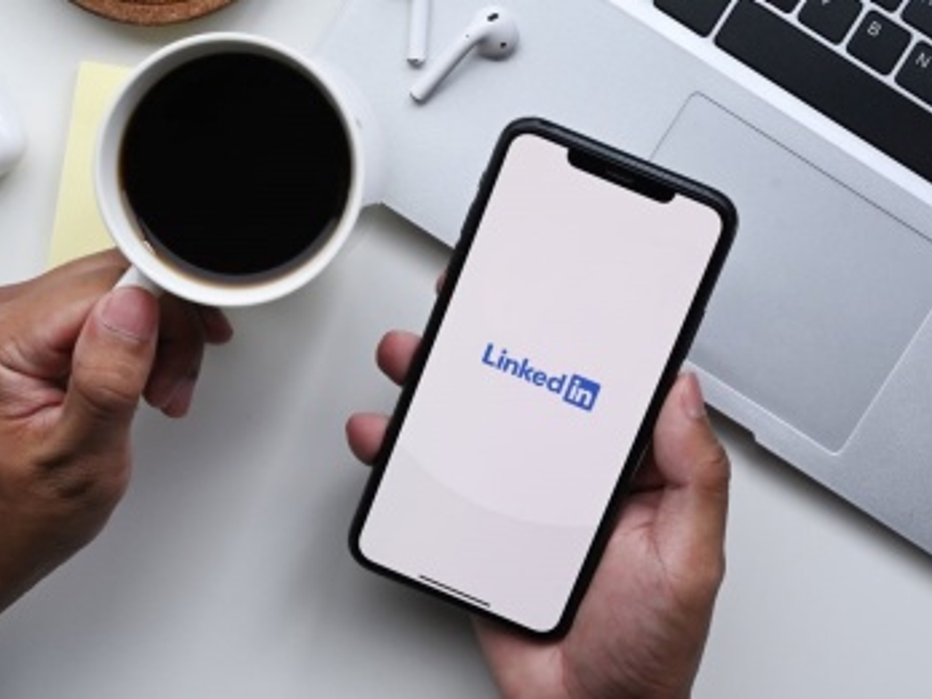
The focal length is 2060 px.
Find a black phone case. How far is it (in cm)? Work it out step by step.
Pixel: (692, 322)
Edges: (451, 601), (633, 156)
Size in pixels = √((633 − 451)² + (601 − 156)²) = 481 px
Real size ≈ 15.4 cm
Depth = focal length × real size / size in pixels = 2060 × 15.4 / 481 = 66.0 cm
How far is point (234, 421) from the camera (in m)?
0.725
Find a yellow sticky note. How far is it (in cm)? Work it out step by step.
Pixel: (79, 167)
Edges: (68, 261), (97, 65)
Size in pixels = √((97 − 68)² + (261 − 65)²) = 198 px
Real size ≈ 6.8 cm
Depth = focal length × real size / size in pixels = 2060 × 6.8 / 198 = 70.7 cm
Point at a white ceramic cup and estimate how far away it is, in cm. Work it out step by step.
Pixel: (188, 277)
Edges: (108, 231), (368, 113)
Size in pixels = √((368 − 108)² + (231 − 113)²) = 286 px
Real size ≈ 8.4 cm
Depth = focal length × real size / size in pixels = 2060 × 8.4 / 286 = 60.5 cm
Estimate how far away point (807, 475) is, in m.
0.723
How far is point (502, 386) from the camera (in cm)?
67.5
